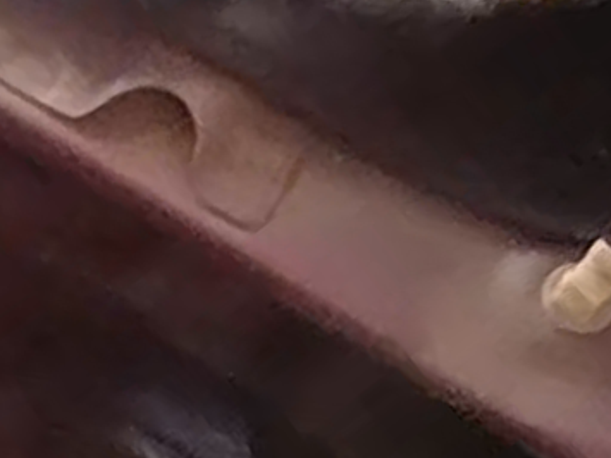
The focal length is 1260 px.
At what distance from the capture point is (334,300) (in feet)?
1.01

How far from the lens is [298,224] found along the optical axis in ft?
1.03

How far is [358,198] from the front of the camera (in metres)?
0.32

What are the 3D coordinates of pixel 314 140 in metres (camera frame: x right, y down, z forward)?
(0.002, -0.022, 0.321)

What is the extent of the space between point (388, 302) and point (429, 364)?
1.8 cm

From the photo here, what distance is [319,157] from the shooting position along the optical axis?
0.32 metres

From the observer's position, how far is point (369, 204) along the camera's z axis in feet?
1.03

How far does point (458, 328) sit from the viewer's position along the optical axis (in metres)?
0.31

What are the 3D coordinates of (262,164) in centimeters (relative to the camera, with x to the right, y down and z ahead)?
(-1.1, -1.6, 31.8)

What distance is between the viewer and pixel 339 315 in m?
0.31

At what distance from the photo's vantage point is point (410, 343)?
1.003 ft

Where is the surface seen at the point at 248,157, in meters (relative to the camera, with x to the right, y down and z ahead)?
(-0.014, -0.018, 0.318)

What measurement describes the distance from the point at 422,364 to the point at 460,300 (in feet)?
0.06

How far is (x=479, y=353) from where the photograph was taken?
0.30 meters
